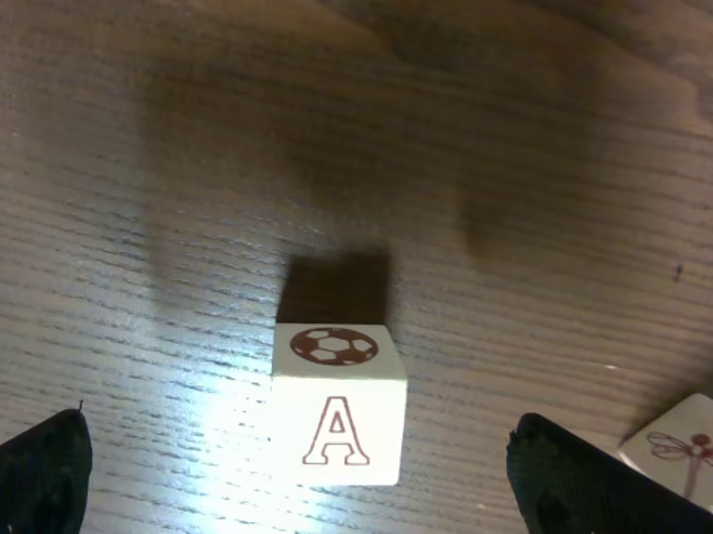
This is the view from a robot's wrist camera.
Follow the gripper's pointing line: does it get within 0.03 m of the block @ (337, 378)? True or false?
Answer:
True.
